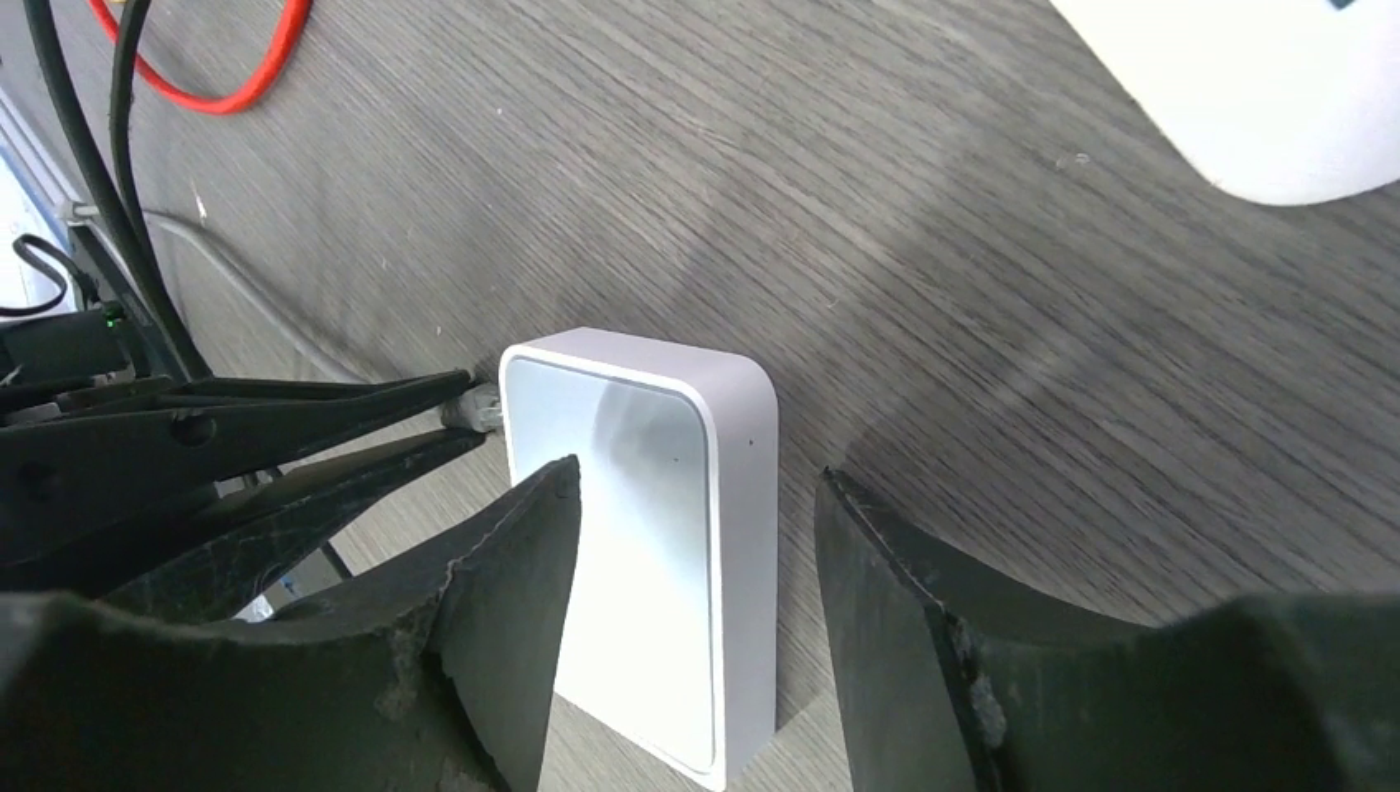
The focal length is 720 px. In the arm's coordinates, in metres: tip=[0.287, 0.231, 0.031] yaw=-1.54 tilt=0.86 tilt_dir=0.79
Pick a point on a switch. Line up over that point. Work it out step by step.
Switch: pixel (661, 528)
Going straight down, the gripper lands at: (689, 478)
Error right in the image ≈ -0.005 m
Error up in the image ≈ -0.012 m
Image right, in the arm's axes = (cos(yaw), sin(yaw)) = (cos(-1.54), sin(-1.54)) = (0.031, -1.000)
Image up, in the arm's axes = (-sin(yaw), cos(yaw)) = (1.000, 0.031)
Move = error right × image right + error up × image up = -0.005 × (0.031, -1.000) + (-0.012) × (1.000, 0.031) = (-0.012, 0.005) m
New position = tip + move = (0.287, 0.231) + (-0.012, 0.005) = (0.275, 0.236) m
Distance to move = √((-0.012)² + 0.005²) = 0.013 m
Already lined up (within 0.02 m)? 0.013 < 0.02, so yes
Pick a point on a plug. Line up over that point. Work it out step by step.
Plug: pixel (479, 405)
Going straight down, the gripper lands at: (689, 478)
Error right in the image ≈ -0.096 m
Error up in the image ≈ -0.007 m (measured in the arm's xy plane; from this camera angle, the point appears above the landing spot)
Image right, in the arm's axes = (cos(yaw), sin(yaw)) = (cos(-1.54), sin(-1.54)) = (0.031, -1.000)
Image up, in the arm's axes = (-sin(yaw), cos(yaw)) = (1.000, 0.031)
Move = error right × image right + error up × image up = -0.096 × (0.031, -1.000) + (-0.007) × (1.000, 0.031) = (-0.010, 0.096) m
New position = tip + move = (0.287, 0.231) + (-0.010, 0.096) = (0.277, 0.327) m
Distance to move = √((-0.010)² + 0.096²) = 0.097 m
Already lined up (within 0.02 m)? 0.097 ≥ 0.02, so no
